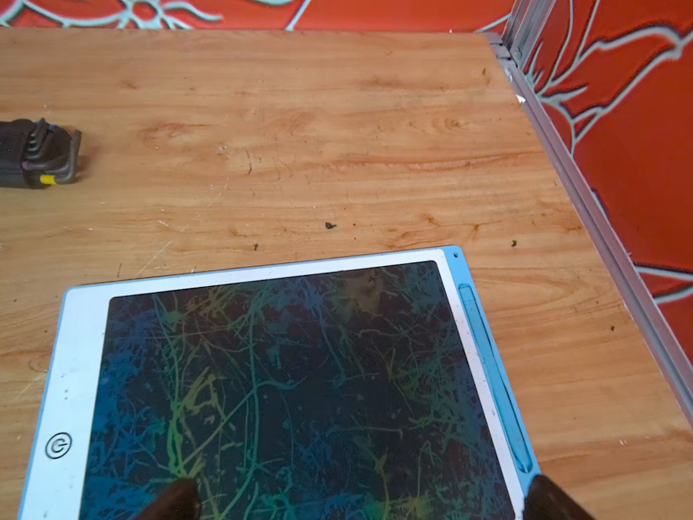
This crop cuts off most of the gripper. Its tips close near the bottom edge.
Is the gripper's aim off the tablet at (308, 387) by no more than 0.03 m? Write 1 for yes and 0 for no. 0
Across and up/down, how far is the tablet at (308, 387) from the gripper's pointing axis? 0.036 m to the left, 0.055 m down
